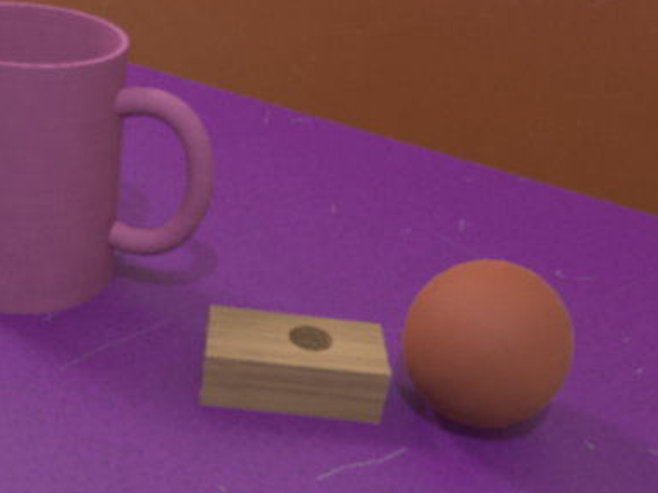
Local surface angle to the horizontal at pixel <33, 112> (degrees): 90
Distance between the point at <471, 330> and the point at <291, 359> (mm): 59
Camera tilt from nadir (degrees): 63
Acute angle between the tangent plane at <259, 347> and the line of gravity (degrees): 90
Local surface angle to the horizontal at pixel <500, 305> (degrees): 34
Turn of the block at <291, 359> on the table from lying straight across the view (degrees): 4
